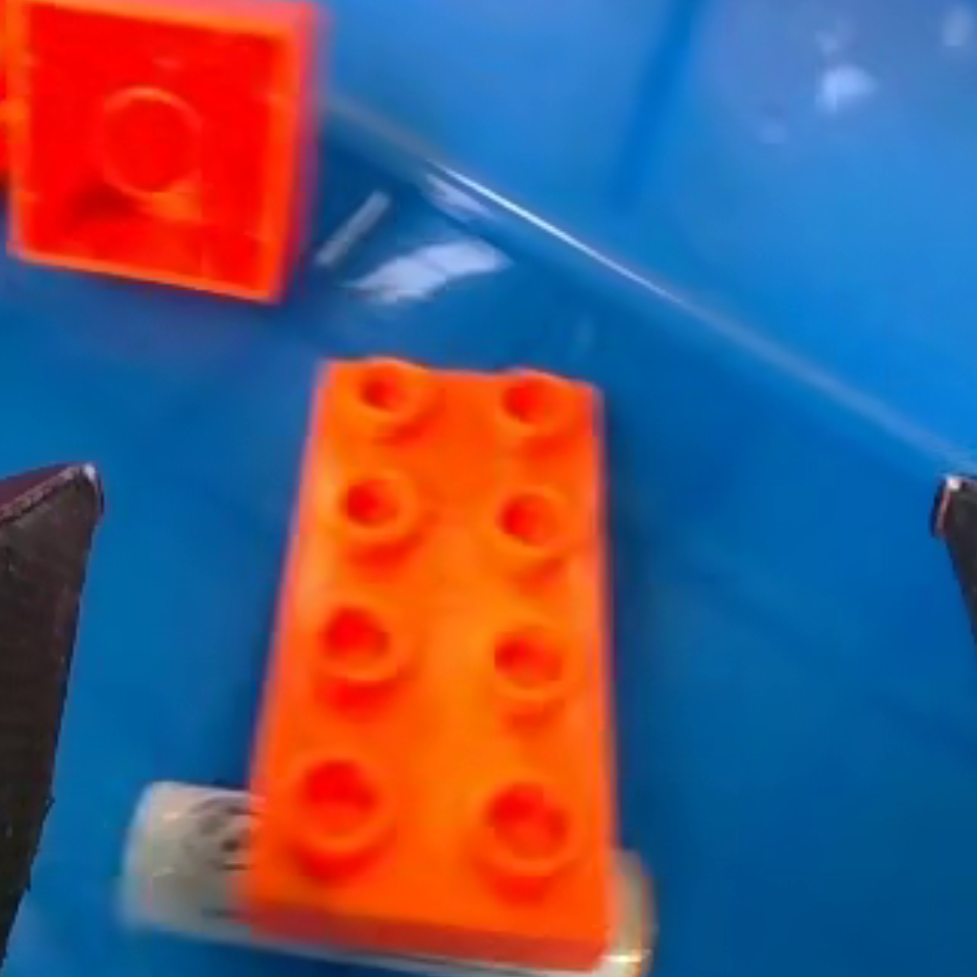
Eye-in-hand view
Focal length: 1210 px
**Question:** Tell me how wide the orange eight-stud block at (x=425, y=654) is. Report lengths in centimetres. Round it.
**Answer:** 3 cm

